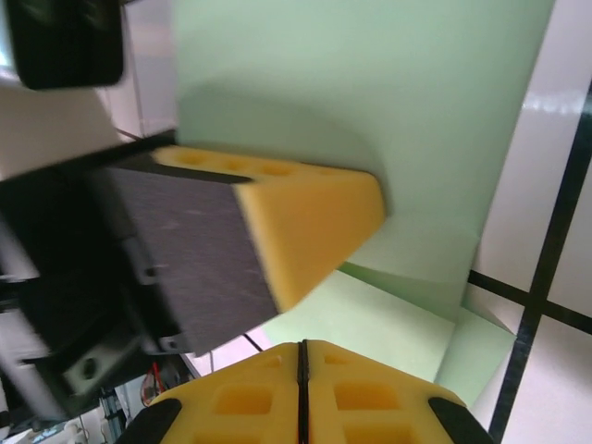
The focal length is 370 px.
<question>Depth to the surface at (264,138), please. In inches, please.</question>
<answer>4.3 inches</answer>
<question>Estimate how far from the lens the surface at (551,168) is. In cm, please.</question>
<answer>7.9 centimetres</answer>
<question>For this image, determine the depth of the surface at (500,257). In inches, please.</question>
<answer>3.6 inches</answer>
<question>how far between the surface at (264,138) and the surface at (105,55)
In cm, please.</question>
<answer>5.9 centimetres</answer>
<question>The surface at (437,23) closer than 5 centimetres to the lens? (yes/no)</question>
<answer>no</answer>
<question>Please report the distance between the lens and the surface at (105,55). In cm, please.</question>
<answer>11.6 centimetres</answer>
